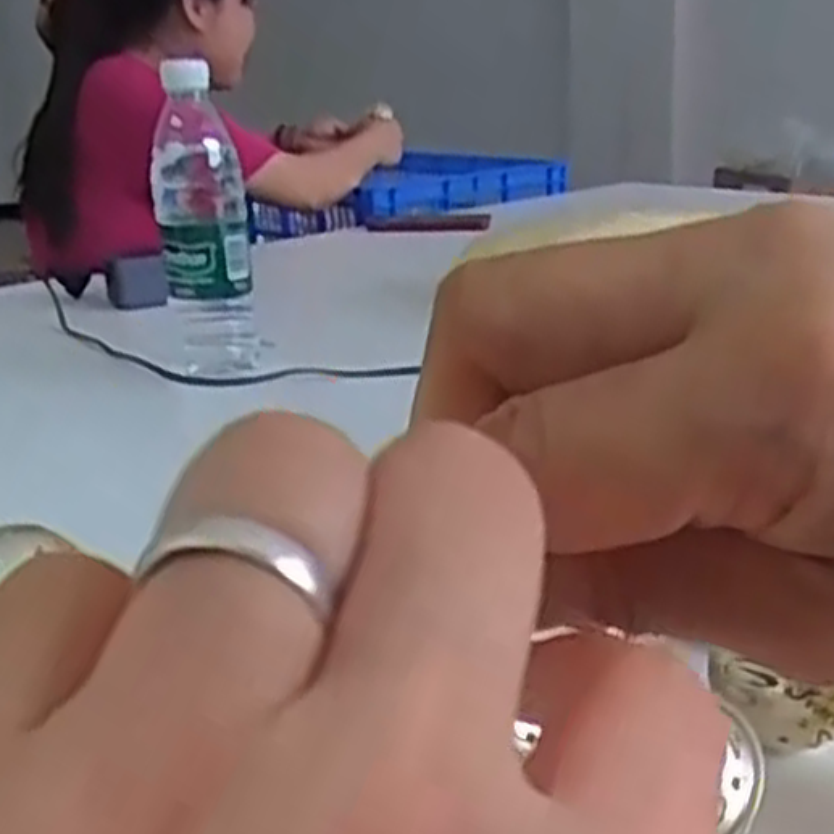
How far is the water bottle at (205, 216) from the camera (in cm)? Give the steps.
Edges: (177, 59), (222, 374)
Physical size: about 23.7 cm
Size in the image = sqrt((222 - 177)^2 + (374 - 59)^2) = 318 px
Focal length: about 1160 px
Depth = focal length * physical size / size in the image = 1160 * 23.7 / 318 = 86.5 cm
